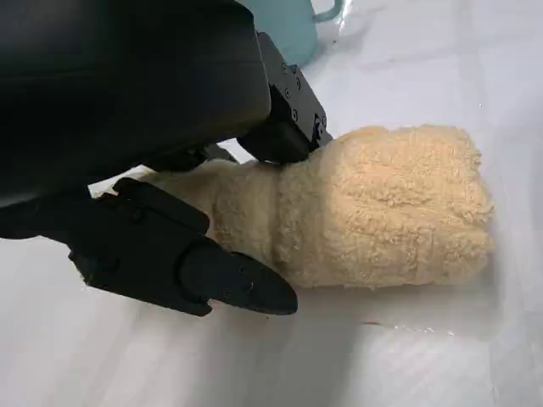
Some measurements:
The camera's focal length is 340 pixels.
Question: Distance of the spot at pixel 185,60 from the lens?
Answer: About 69 mm.

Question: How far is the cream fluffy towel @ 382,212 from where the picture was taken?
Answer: About 111 mm.

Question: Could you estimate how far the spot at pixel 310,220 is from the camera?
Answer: About 120 mm.

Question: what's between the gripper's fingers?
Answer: a cream fluffy cloth

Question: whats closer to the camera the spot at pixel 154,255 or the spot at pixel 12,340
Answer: The spot at pixel 154,255.

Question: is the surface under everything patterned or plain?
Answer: plain, a bit shiny

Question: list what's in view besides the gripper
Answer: cream towel, light teal cup or jug, white surface

